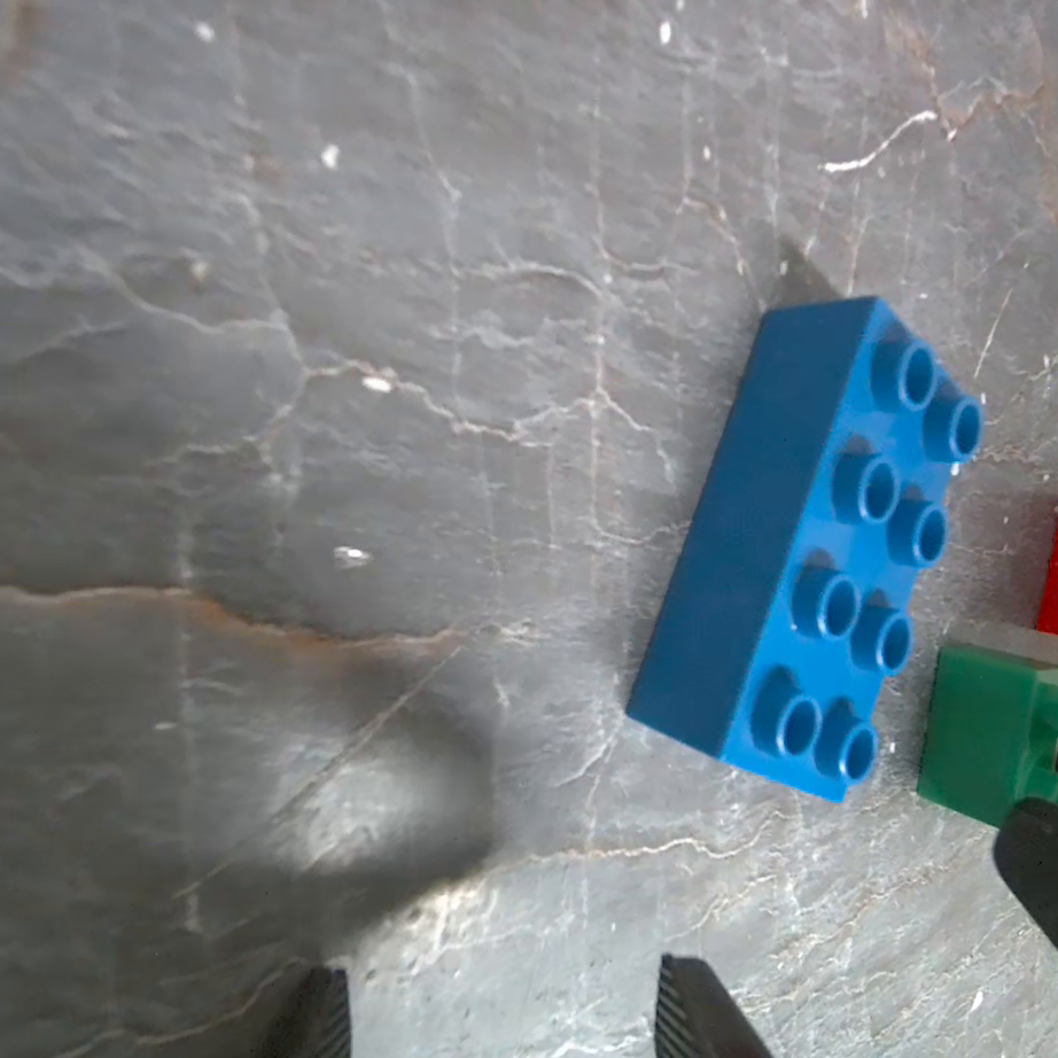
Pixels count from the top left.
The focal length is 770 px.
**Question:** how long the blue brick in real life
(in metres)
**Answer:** 0.063 metres

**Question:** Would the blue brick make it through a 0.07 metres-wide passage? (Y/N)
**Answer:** Y

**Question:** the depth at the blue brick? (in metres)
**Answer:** 0.107 metres

